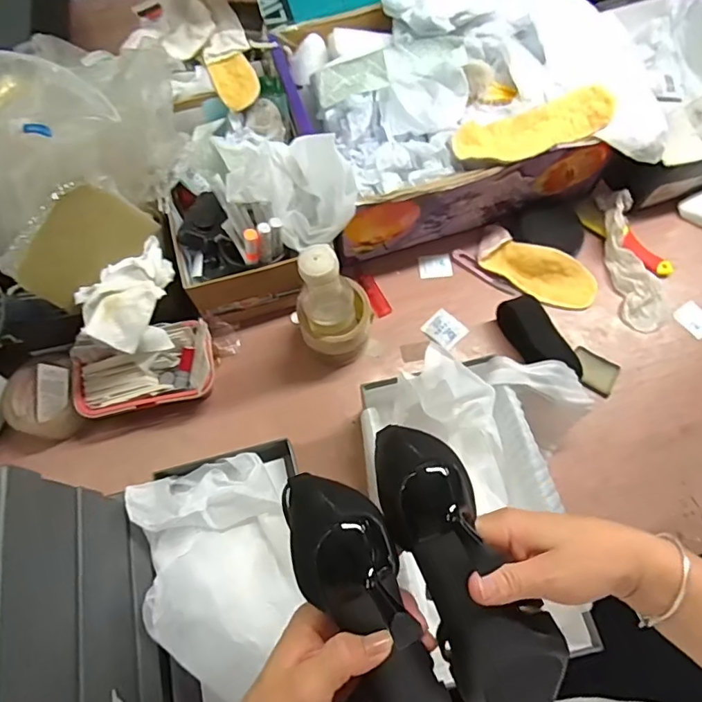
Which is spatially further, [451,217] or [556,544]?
[451,217]

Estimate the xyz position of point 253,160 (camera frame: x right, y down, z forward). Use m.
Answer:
(-0.100, -0.193, 0.520)

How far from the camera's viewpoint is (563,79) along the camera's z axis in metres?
0.66

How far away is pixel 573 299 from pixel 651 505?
27.2 cm

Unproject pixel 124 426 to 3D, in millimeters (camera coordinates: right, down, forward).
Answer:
(-287, 96, 646)

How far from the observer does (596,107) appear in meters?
0.61

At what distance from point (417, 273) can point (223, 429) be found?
337 mm

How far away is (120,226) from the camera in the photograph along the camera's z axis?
59.6cm

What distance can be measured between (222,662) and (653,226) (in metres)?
0.77

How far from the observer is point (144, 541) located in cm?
52.1

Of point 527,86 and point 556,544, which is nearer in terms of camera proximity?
point 556,544

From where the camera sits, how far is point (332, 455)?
0.60 m

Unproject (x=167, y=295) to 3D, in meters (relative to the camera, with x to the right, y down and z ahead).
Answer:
(-0.208, -0.062, 0.577)

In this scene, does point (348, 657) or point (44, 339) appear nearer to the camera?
point (348, 657)

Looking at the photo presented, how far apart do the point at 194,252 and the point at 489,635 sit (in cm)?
51.7

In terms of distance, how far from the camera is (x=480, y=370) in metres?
0.57

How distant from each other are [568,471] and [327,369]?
1.040 ft

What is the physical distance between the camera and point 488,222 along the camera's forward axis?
721 mm

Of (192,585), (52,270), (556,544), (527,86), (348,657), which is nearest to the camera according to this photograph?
(348,657)

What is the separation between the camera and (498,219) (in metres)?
0.72

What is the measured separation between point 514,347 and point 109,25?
92.4 centimetres

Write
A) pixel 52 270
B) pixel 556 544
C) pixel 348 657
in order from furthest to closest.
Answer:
pixel 52 270, pixel 556 544, pixel 348 657

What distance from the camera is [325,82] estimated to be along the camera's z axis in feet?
2.24
